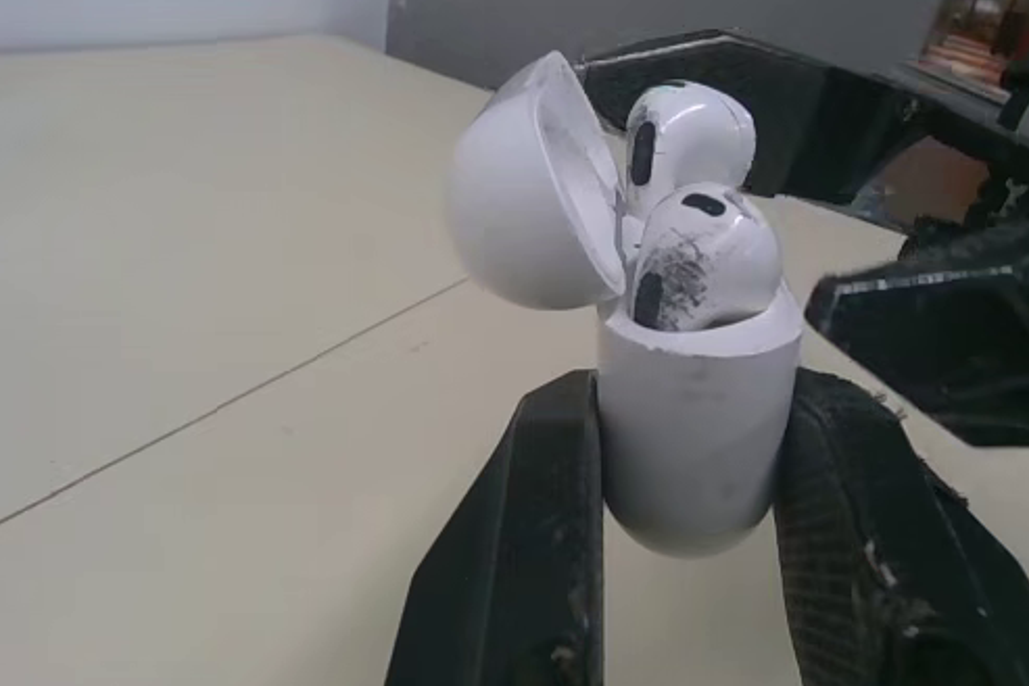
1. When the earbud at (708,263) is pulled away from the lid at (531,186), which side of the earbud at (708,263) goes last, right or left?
Left
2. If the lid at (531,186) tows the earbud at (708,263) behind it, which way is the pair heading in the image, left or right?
Left
